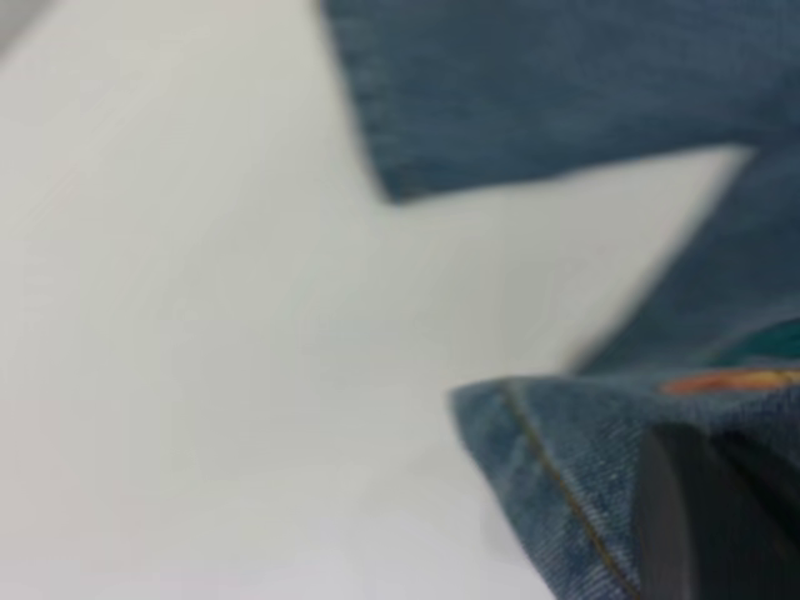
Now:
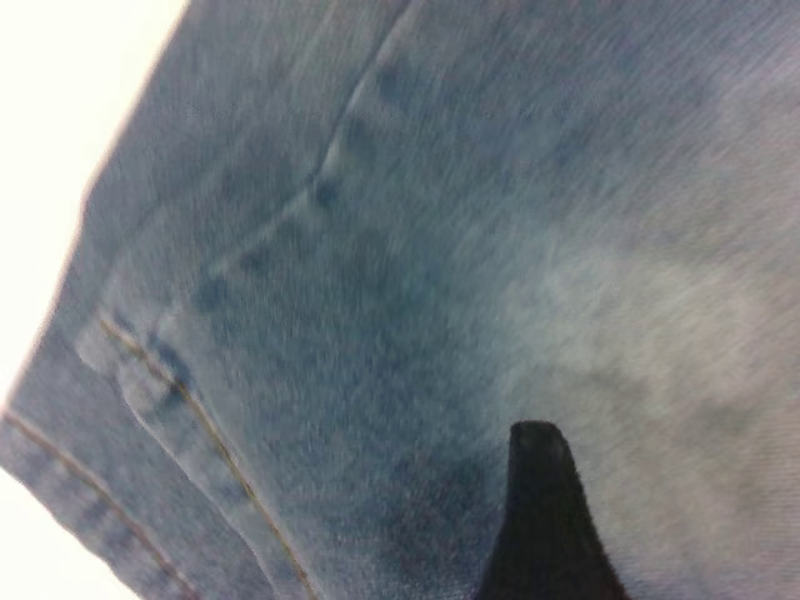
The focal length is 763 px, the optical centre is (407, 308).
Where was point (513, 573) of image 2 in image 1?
on the gripper
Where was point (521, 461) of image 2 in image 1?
on the gripper
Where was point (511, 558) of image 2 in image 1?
on the gripper
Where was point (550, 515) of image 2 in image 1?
on the gripper
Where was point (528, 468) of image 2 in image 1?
on the gripper
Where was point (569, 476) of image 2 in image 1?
on the gripper
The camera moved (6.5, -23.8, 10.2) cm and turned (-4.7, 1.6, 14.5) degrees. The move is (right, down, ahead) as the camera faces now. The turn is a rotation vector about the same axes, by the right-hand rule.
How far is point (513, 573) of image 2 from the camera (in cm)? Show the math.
Same point in image 1: it moves with the camera, so can't triangulate
Estimated depth: about 8.3 cm
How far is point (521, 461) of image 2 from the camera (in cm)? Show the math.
Same point in image 1: it moves with the camera, so can't triangulate
Estimated depth: about 11.0 cm
